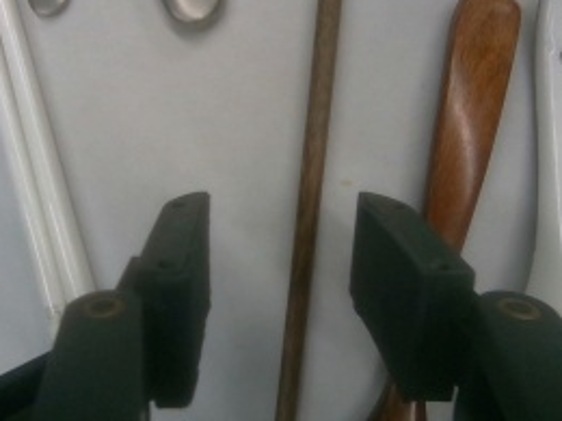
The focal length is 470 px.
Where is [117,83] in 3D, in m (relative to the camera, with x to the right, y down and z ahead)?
(-0.049, -0.038, 0.135)

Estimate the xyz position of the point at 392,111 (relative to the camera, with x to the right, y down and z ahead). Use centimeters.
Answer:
(3.0, -2.7, 13.0)

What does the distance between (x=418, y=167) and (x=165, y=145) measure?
0.071 m

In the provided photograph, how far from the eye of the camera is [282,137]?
0.433ft

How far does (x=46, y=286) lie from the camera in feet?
0.446

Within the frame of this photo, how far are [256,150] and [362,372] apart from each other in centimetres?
6.8

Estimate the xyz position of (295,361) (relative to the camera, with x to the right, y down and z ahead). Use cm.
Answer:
(0.3, 4.2, 13.2)

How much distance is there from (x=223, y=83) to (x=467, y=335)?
0.094 m

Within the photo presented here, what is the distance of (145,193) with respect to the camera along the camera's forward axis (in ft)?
0.442

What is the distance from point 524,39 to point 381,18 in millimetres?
37

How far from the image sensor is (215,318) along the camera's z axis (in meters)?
0.134

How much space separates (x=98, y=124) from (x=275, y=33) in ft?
0.192

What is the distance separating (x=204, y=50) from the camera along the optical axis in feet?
0.437

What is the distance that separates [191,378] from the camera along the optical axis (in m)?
0.074

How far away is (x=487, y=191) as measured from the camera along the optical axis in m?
0.129

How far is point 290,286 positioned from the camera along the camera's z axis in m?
0.133

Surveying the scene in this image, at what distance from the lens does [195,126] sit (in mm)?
134
